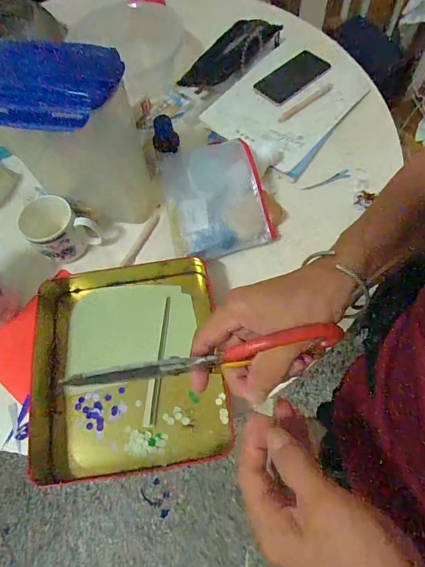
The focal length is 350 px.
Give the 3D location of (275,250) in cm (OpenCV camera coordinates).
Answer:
(10.2, -5.2, 56.8)

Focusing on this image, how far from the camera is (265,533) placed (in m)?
0.232

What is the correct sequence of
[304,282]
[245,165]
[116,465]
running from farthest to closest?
[245,165], [116,465], [304,282]

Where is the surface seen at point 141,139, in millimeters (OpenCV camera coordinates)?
(-114, -229, 559)

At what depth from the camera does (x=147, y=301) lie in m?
0.537

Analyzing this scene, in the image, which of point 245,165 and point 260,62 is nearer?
point 245,165

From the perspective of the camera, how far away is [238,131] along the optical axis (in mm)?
647

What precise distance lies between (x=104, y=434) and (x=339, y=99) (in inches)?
27.83

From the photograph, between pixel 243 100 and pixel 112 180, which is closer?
pixel 112 180

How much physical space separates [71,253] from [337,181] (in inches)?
17.97

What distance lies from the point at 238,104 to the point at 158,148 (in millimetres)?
218

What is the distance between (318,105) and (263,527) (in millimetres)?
687

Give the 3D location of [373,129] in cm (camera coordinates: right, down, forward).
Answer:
(29.7, -28.4, 65.1)

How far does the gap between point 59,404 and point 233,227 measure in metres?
0.350

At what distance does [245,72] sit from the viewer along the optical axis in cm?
69.3

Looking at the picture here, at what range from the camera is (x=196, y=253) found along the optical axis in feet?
1.779

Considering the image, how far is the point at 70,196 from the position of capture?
1.813ft

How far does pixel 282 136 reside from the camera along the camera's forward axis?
0.634 m

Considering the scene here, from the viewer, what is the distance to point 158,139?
57.1 centimetres

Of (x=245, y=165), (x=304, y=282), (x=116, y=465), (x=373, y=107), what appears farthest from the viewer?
(x=373, y=107)

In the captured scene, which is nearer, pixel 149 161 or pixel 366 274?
pixel 366 274

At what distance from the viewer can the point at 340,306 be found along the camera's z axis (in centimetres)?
26.2

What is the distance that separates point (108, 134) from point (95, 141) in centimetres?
2.3
